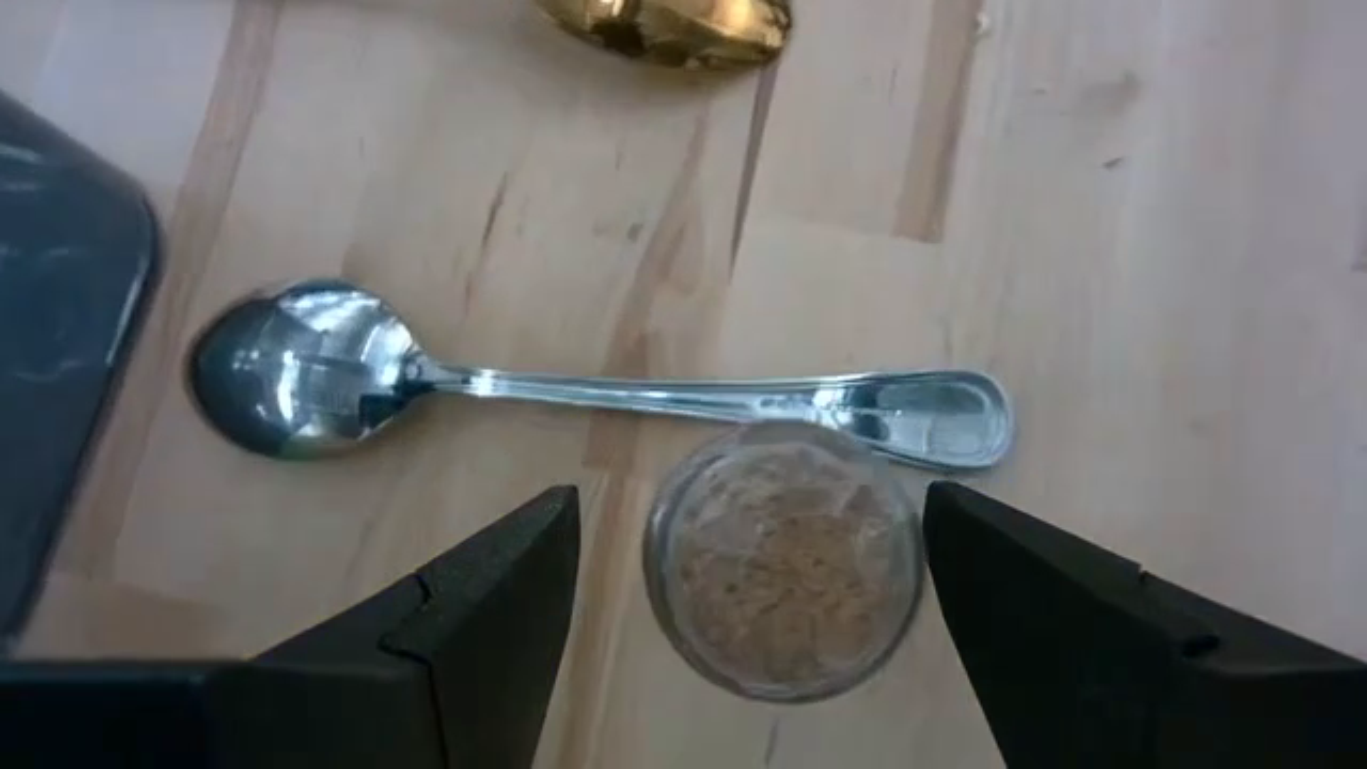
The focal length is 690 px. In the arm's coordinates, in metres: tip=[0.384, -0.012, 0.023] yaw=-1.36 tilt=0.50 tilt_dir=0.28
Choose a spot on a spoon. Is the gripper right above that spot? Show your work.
Spoon: pixel (596, 396)
Where the gripper would land: (753, 512)
Gap right in the image ~ -0.031 m
Gap up in the image ~ 0.023 m
Image right, in the arm's axes = (cos(yaw), sin(yaw)) = (cos(-1.36), sin(-1.36)) = (0.209, -0.978)
Image up, in the arm's axes = (-sin(yaw), cos(yaw)) = (0.978, 0.209)
Move = gap right * image right + gap up * image up = -0.031 * (0.209, -0.978) + 0.023 * (0.978, 0.209) = (0.016, 0.035) m
New position = tip + move = (0.384, -0.012) + (0.016, 0.035) = (0.400, 0.023) m
Length of the move = sqrt(0.016**2 + 0.035**2) = 0.038 m
Lined up (within 0.02 m)? 0.038 >= 0.02, so no
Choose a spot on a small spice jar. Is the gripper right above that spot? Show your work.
Small spice jar: pixel (787, 560)
Where the gripper would land: (753, 512)
Gap right in the image ~ 0.003 m
Gap up in the image ~ -0.007 m
Image right, in the arm's axes = (cos(yaw), sin(yaw)) = (cos(-1.36), sin(-1.36)) = (0.209, -0.978)
Image up, in the arm's axes = (-sin(yaw), cos(yaw)) = (0.978, 0.209)
Move = gap right * image right + gap up * image up = 0.003 * (0.209, -0.978) + (-0.007) * (0.978, 0.209) = (-0.006, -0.004) m
New position = tip + move = (0.384, -0.012) + (-0.006, -0.004) = (0.378, -0.016) m
Length of the move = sqrt((-0.006)**2 + (-0.004)**2) = 0.007 m
Lined up (within 0.02 m)? 0.007 < 0.02, so yes
